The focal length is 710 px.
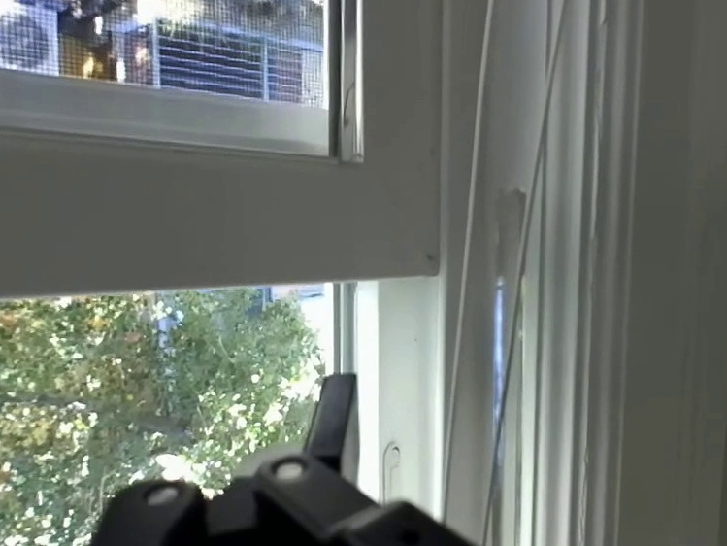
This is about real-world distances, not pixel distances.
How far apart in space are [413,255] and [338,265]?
1.38 inches

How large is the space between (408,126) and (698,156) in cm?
12.5

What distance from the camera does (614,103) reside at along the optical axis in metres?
0.254

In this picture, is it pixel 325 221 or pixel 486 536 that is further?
pixel 486 536

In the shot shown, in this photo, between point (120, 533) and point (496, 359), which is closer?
point (120, 533)

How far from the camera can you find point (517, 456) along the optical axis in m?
0.273

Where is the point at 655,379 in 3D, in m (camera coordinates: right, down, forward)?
(0.117, 0.043, 0.275)

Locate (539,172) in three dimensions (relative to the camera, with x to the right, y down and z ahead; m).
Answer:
(0.065, -0.037, 0.261)

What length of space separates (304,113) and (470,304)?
0.094 metres

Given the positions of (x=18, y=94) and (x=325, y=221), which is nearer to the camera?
(x=18, y=94)

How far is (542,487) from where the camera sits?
0.270 m

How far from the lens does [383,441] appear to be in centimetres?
29.4

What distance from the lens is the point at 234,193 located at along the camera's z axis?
0.214m

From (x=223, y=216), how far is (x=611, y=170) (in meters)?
0.140

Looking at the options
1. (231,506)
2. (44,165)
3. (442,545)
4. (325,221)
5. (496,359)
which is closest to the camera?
(442,545)

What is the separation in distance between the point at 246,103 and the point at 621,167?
0.135 m

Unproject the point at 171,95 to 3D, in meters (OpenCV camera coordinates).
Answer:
(-0.059, -0.055, 0.228)

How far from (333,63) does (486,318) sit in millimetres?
110

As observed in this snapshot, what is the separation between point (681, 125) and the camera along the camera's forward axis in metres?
0.277

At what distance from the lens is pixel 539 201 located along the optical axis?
0.262 metres

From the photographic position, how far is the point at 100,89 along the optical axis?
215 mm

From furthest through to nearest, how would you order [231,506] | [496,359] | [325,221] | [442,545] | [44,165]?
[496,359], [325,221], [44,165], [231,506], [442,545]

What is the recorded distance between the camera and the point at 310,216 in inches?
9.09
